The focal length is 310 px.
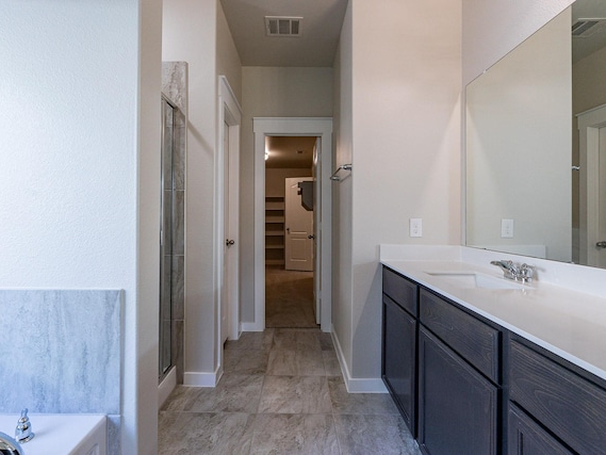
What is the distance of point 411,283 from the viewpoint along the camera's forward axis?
1.54 metres

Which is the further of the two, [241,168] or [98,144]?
[241,168]

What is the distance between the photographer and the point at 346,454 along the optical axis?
1518mm

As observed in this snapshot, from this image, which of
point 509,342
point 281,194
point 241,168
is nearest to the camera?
point 509,342

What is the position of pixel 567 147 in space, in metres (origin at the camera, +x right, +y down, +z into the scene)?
(1.07, -0.33, 1.31)

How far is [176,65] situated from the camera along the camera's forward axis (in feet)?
6.89

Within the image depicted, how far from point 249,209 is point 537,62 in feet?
8.09

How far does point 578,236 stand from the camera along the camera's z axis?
4.06 feet

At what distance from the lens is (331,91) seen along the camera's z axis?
3.24 m

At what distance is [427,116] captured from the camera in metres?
2.04

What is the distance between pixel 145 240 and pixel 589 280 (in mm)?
1592

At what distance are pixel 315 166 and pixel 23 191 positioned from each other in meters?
2.87

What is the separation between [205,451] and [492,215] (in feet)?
6.35

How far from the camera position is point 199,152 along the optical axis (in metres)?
2.14

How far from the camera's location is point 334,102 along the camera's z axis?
3.04 metres

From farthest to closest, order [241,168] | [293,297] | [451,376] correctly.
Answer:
[293,297] → [241,168] → [451,376]

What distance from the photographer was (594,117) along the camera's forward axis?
1.18m

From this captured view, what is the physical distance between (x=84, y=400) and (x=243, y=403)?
1147 mm

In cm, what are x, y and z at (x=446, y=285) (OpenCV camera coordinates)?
(59, 23, 130)

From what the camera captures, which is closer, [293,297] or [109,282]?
[109,282]

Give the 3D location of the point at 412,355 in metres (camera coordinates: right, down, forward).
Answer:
(0.52, 0.60, 1.50)

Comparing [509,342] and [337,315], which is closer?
[509,342]

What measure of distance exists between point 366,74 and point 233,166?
149 centimetres
